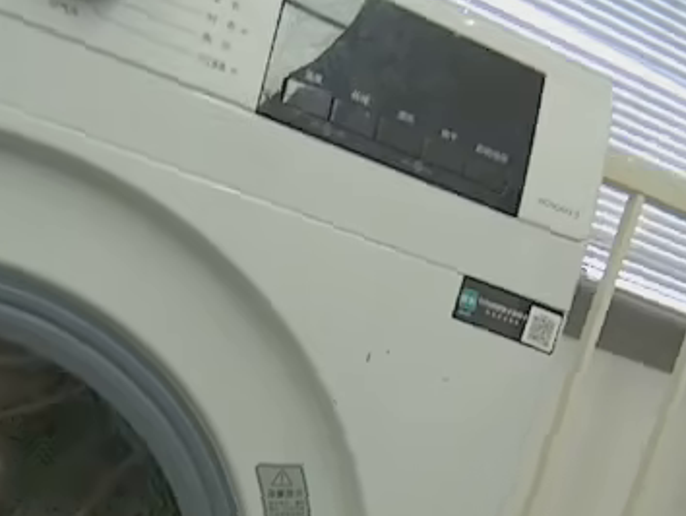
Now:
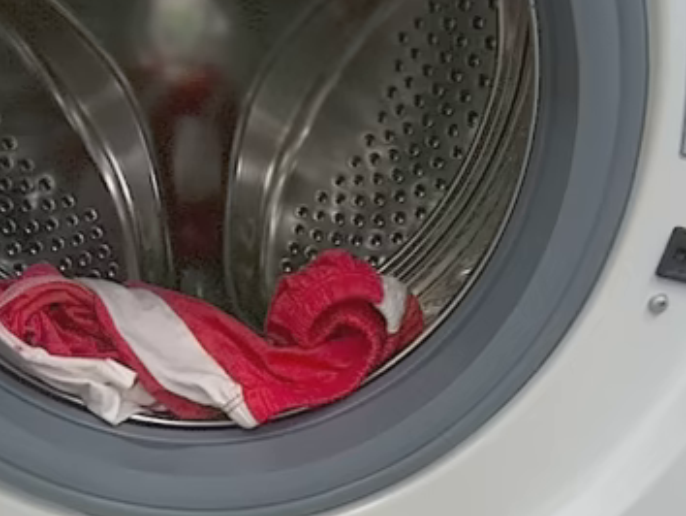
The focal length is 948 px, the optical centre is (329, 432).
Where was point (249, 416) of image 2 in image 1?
out of view
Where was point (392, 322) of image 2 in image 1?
out of view
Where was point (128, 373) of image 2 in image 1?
out of view
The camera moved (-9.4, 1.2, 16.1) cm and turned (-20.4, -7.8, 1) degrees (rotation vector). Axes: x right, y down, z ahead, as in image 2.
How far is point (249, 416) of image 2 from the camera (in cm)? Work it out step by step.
In image 1: out of view, so can't triangulate
Depth by eye ≈ 44.4 cm
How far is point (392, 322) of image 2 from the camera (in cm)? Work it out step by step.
In image 1: out of view, so can't triangulate
Depth by eye ≈ 44.4 cm
